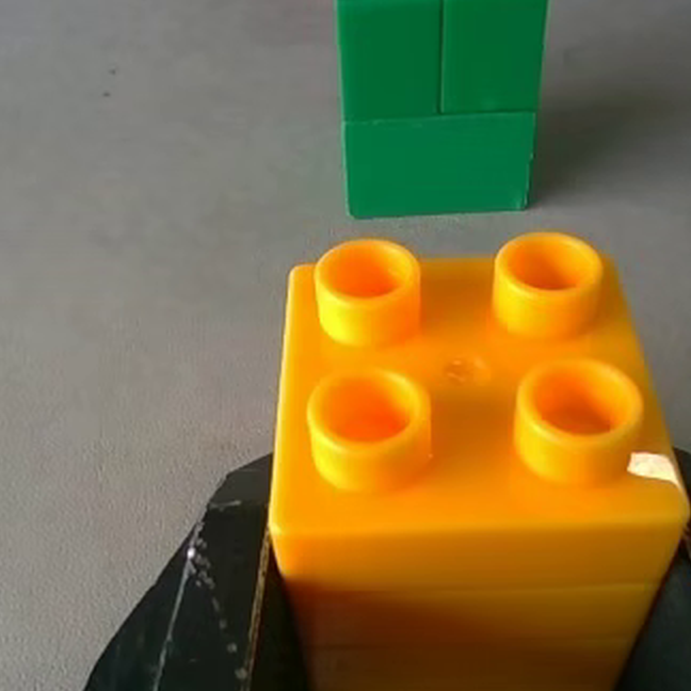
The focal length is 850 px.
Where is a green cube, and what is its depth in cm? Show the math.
Pixel: (440, 163)
Opposite edges: (347, 169), (532, 159)
Size in the image = sqrt((532 - 347)^2 + (169 - 159)^2) = 185 px
Physical size: about 3.1 cm
Depth = focal length * physical size / size in the image = 850 * 3.1 / 185 = 14.2 cm
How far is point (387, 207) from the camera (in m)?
0.15
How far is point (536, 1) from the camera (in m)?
0.12
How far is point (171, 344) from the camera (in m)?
0.13
